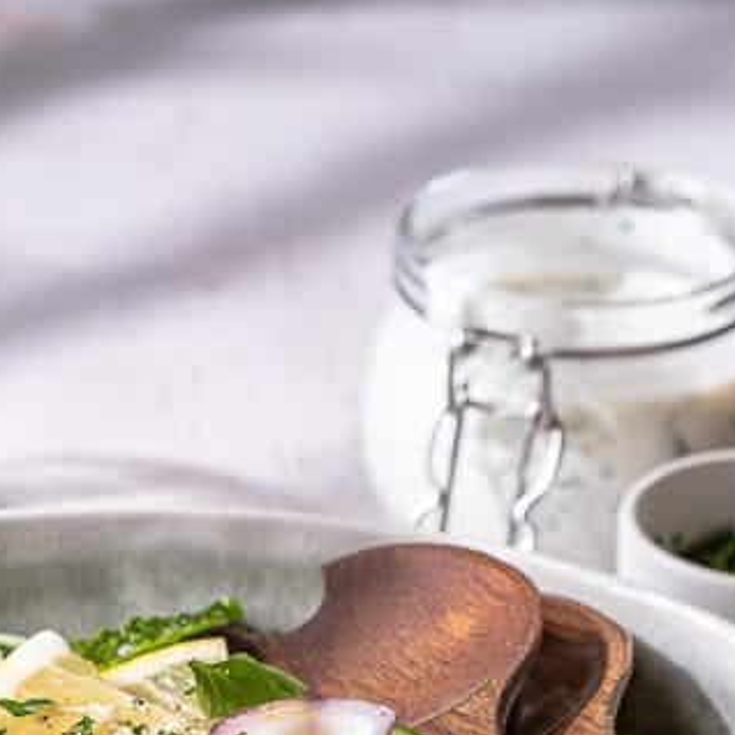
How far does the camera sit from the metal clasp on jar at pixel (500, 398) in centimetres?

83.8 cm

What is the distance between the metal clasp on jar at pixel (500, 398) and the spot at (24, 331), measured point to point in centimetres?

17.1 cm

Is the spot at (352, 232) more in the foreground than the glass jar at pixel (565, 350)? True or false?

false

